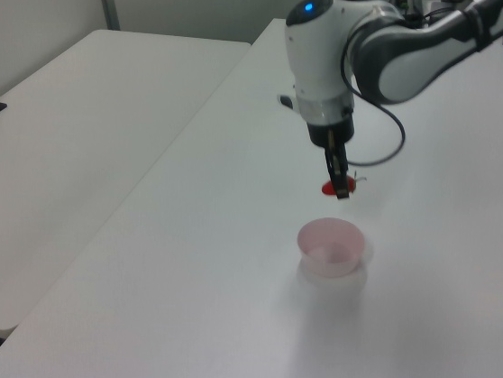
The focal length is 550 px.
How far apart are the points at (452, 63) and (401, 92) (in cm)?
7.7
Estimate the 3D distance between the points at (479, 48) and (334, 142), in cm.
25.6
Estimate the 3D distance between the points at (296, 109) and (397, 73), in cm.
21.3
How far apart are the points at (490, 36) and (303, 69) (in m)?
0.248
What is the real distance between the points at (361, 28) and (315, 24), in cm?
6.8
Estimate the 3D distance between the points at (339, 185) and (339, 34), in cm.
26.8
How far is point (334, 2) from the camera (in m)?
0.759
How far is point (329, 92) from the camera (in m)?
0.811
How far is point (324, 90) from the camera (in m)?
0.810
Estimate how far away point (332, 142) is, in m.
0.878
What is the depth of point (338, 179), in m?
0.896
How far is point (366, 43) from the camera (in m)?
0.732
